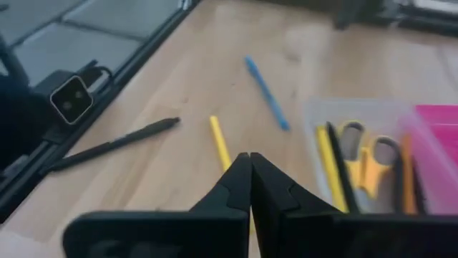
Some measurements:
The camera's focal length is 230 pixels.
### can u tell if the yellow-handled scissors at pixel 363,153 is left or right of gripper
right

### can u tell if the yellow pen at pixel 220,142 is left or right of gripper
left

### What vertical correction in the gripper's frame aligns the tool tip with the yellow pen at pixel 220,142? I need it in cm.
down: 5.2 cm

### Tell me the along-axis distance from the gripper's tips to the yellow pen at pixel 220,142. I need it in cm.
14.5 cm

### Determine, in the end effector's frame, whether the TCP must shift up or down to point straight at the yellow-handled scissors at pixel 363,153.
down

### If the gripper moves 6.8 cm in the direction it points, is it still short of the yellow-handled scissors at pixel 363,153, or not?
yes

